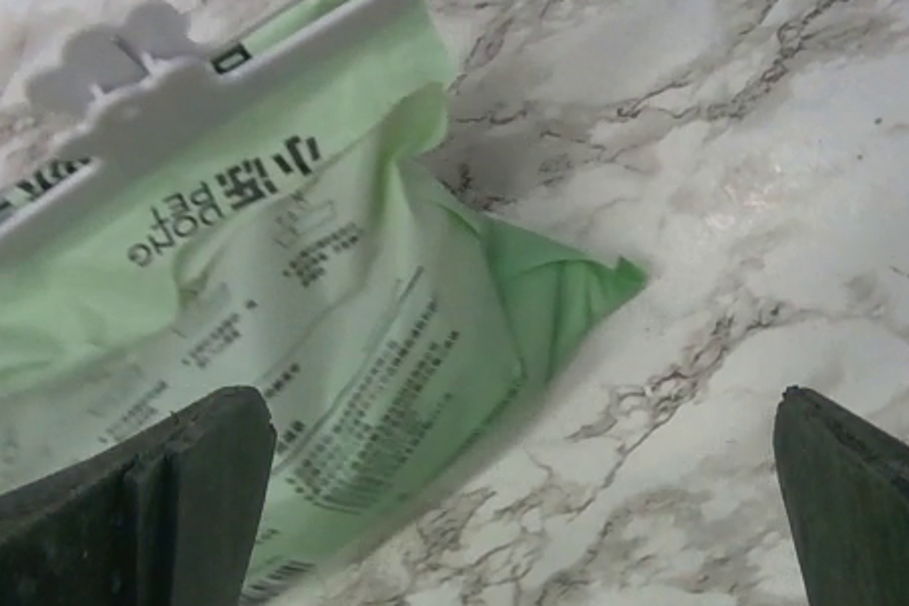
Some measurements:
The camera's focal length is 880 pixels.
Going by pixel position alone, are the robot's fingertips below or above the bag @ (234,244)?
below
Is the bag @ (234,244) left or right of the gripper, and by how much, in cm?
9.3 left
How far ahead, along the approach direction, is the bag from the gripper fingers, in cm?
10.6
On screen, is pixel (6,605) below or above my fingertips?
below
